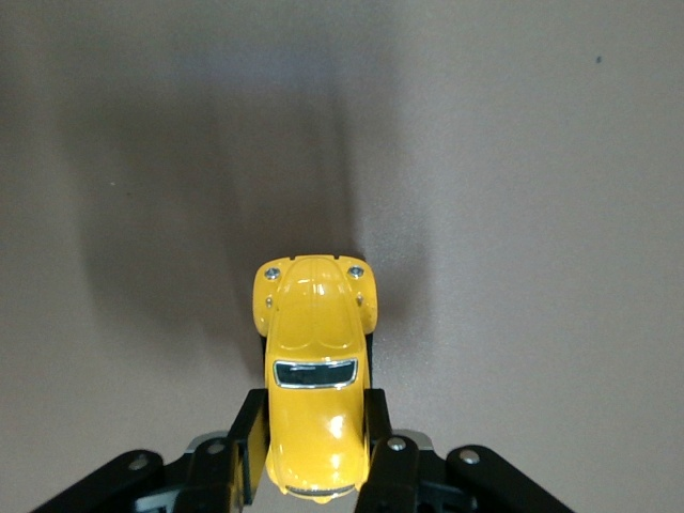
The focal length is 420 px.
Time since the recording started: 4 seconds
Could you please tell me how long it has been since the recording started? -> 4 seconds
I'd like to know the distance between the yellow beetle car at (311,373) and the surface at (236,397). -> Approximately 5.2 centimetres
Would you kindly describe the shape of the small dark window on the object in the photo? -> It is roughly a wide rectangle with rounded corners.
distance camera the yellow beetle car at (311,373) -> Approximately 13.8 centimetres
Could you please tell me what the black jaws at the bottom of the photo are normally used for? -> They are normally used for gripping and holding objects.
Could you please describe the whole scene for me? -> A yellow toy car with a rounded body is positioned between two black gripper fingers near the bottom of the view. The background is a plain grey surface with soft, dark shadows on it and a tiny dark speck toward the upper right.
